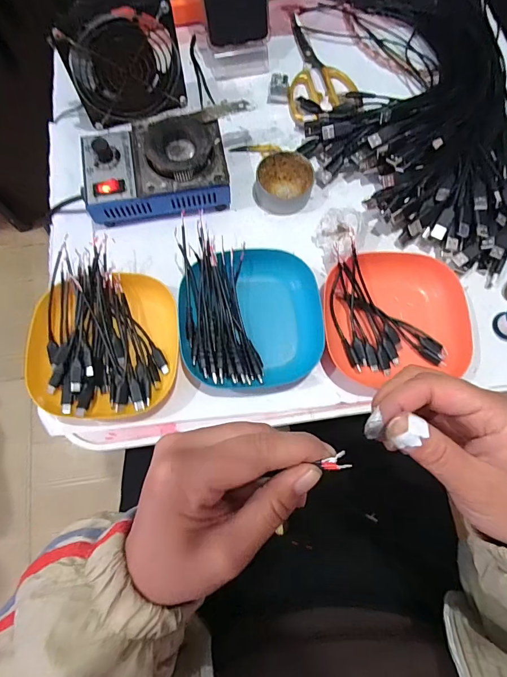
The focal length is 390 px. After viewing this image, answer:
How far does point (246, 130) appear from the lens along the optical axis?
18.66 inches

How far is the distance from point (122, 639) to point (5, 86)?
2.352ft

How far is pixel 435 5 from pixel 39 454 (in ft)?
3.403

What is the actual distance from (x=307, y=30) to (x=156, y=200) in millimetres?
332

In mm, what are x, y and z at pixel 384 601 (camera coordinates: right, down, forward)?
(121, 243, 357)

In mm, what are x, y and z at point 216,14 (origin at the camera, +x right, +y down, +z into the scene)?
(-44, -383, 457)

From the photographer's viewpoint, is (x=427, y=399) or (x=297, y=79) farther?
(x=297, y=79)

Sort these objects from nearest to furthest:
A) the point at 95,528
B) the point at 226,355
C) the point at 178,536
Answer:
the point at 178,536 → the point at 95,528 → the point at 226,355

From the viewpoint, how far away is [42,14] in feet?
1.767

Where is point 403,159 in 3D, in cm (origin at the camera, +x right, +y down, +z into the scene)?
(16.0, -19.2, 41.4)

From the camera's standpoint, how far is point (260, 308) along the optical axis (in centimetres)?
39.9

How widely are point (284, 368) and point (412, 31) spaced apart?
0.480 metres

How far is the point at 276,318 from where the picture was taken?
1.292 feet

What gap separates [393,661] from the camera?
0.227 meters

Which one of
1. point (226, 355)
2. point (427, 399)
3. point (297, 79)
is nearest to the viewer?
point (427, 399)

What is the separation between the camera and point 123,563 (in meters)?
0.199

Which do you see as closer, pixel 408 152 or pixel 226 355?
pixel 226 355

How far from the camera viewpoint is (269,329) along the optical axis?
393 millimetres

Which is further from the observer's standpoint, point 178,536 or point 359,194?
point 359,194

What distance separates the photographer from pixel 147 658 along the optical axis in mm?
198

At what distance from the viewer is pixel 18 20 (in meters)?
0.533

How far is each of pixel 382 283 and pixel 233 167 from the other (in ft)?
0.725

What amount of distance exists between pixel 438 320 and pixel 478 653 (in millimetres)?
265
